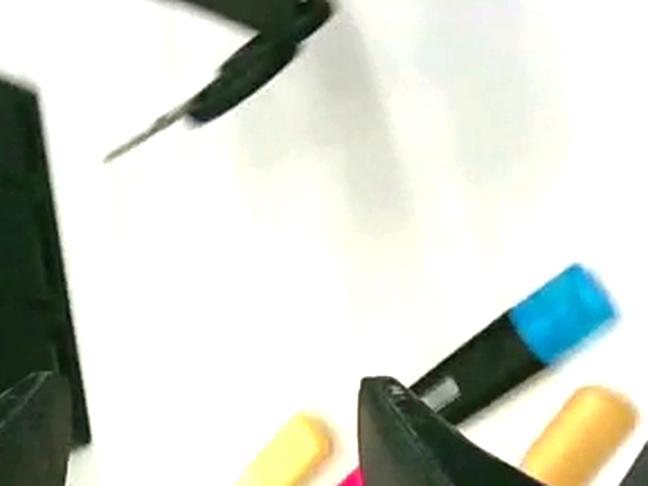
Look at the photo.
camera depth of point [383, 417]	0.127 m
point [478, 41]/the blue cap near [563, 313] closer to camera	The blue cap near [563, 313]
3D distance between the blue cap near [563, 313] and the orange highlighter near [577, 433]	0.046 m
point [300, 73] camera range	0.465 m
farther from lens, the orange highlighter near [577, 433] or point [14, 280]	Point [14, 280]
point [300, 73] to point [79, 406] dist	0.227 m
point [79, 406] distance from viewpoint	0.499 m
